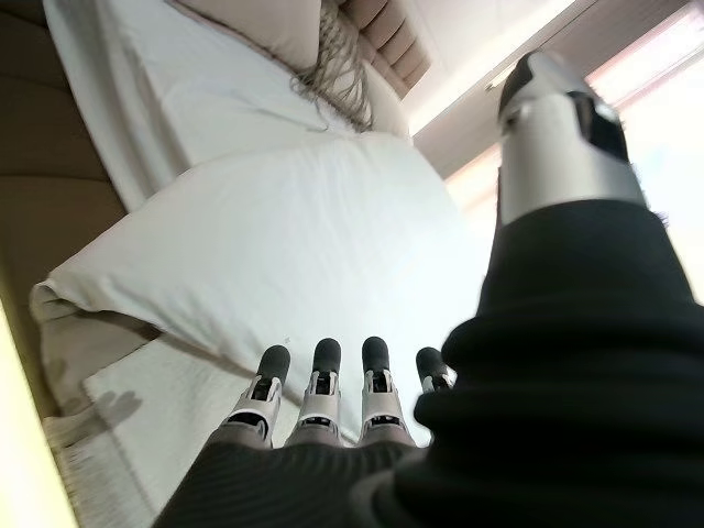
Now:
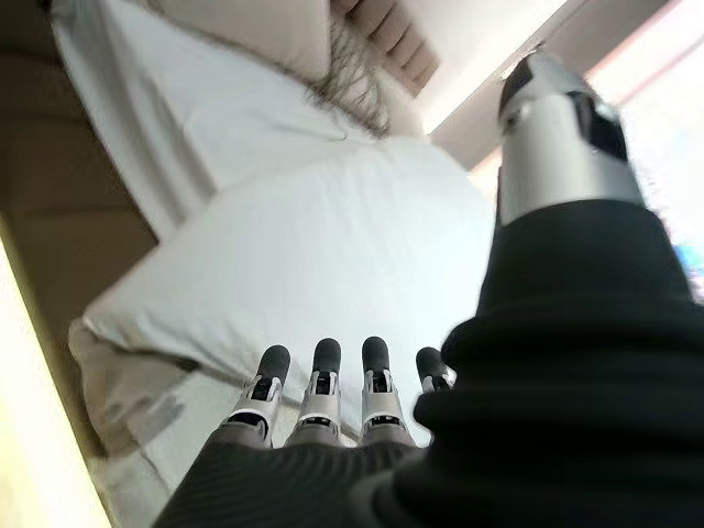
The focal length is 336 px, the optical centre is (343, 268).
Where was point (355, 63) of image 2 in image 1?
[344, 55]
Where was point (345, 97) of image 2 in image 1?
[331, 89]
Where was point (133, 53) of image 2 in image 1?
[117, 21]
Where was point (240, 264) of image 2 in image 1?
[207, 239]
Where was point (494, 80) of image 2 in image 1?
[482, 87]
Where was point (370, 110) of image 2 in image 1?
[354, 104]
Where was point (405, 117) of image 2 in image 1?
[389, 115]
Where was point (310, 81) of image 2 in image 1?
[297, 69]
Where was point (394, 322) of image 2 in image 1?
[352, 307]
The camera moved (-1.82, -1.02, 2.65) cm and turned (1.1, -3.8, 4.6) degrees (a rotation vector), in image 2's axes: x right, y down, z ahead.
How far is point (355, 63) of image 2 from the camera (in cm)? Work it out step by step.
Match in image 1: (344, 55)
Lens distortion: small
Without the rotation = (344, 55) rotated by (-1.1, 3.8, -4.6) degrees = (349, 63)
Disparity in x = 349 - 355 = -6 px, too small to triangulate
Estimated depth ≈ 113.6 cm
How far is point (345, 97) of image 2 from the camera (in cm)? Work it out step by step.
Match in image 1: (331, 89)
Lens distortion: small
Without the rotation = (331, 89) rotated by (-1.1, 3.8, -4.6) degrees = (339, 98)
Disparity in x = 339 - 345 = -6 px, too small to triangulate
Estimated depth ≈ 112.8 cm
